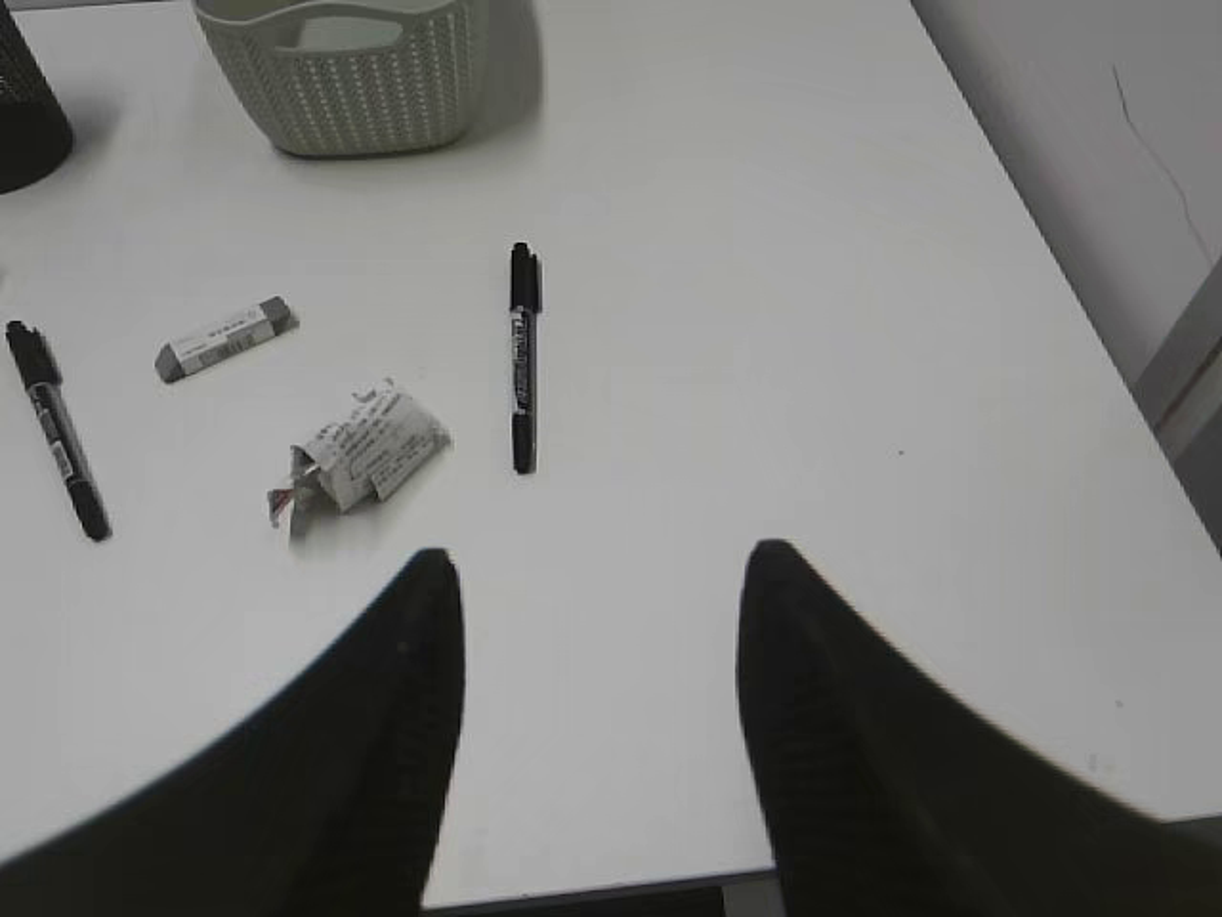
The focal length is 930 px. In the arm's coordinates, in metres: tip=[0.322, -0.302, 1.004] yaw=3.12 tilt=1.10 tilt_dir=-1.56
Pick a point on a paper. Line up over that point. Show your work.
Paper: pixel (363, 453)
Going straight down, the gripper lands: below the image
Error right in the image ≈ -0.102 m
Error up in the image ≈ 0.169 m
Image right, in the arm's axes = (cos(yaw), sin(yaw)) = (cos(3.12), sin(3.12)) = (-1.000, 0.022)
Image up, in the arm's axes = (-sin(yaw), cos(yaw)) = (-0.022, -1.000)
Move = error right * image right + error up * image up = -0.102 * (-1.000, 0.022) + 0.169 * (-0.022, -1.000) = (0.098, -0.171) m
Target = tip + move = (0.322, -0.302) + (0.098, -0.171) = (0.420, -0.473) m
Length of the move = sqrt(0.098^2 + (-0.171)^2) = 0.197 m
Already lined up (within 0.02 m)? 0.197 >= 0.02, so no
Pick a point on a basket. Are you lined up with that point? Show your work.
Basket: pixel (337, 77)
Going straight down, the gripper lands: below the image
Error right in the image ≈ -0.139 m
Error up in the image ≈ 0.387 m
Image right, in the arm's axes = (cos(yaw), sin(yaw)) = (cos(3.12), sin(3.12)) = (-1.000, 0.022)
Image up, in the arm's axes = (-sin(yaw), cos(yaw)) = (-0.022, -1.000)
Move = error right * image right + error up * image up = -0.139 * (-1.000, 0.022) + 0.387 * (-0.022, -1.000) = (0.130, -0.390) m
Target = tip + move = (0.322, -0.302) + (0.130, -0.390) = (0.452, -0.692) m
Length of the move = sqrt(0.130^2 + (-0.390)^2) = 0.411 m
Lined up (within 0.02 m)? 0.411 >= 0.02, so no
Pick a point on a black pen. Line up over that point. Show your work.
Black pen: pixel (41, 373)
Going straight down, the gripper lands: below the image
Error right in the image ≈ -0.263 m
Error up in the image ≈ 0.235 m
Image right, in the arm's axes = (cos(yaw), sin(yaw)) = (cos(3.12), sin(3.12)) = (-1.000, 0.022)
Image up, in the arm's axes = (-sin(yaw), cos(yaw)) = (-0.022, -1.000)
Move = error right * image right + error up * image up = -0.263 * (-1.000, 0.022) + 0.235 * (-0.022, -1.000) = (0.258, -0.241) m
Target = tip + move = (0.322, -0.302) + (0.258, -0.241) = (0.580, -0.543) m
Length of the move = sqrt(0.258^2 + (-0.241)^2) = 0.353 m
Already lined up (within 0.02 m)? 0.353 >= 0.02, so no
